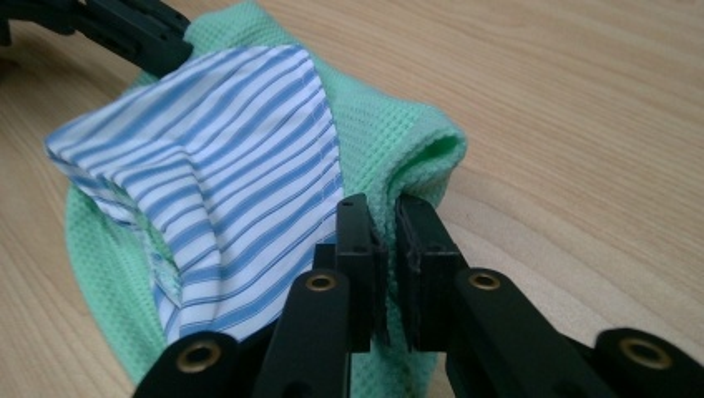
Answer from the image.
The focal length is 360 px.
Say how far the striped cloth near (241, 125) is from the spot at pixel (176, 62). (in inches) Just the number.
1.9

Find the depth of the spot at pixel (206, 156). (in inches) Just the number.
5.6

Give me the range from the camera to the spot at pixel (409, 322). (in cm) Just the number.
8.0

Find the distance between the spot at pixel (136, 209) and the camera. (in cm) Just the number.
10.3

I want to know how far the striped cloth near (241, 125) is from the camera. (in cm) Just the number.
14.3

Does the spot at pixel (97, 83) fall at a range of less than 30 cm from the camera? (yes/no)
Yes

